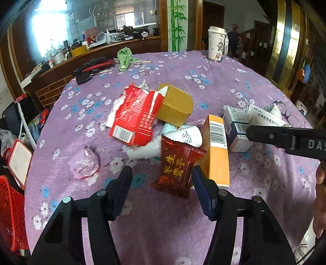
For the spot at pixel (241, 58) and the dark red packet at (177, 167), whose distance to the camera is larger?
It's the spot at pixel (241, 58).
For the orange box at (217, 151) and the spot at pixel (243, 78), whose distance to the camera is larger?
It's the spot at pixel (243, 78).
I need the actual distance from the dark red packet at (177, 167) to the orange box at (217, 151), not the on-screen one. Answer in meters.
Just about 0.052 m.
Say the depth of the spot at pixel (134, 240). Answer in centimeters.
About 10.7 cm from the camera.
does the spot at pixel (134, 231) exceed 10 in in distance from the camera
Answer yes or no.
No.
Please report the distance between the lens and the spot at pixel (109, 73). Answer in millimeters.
415 mm.
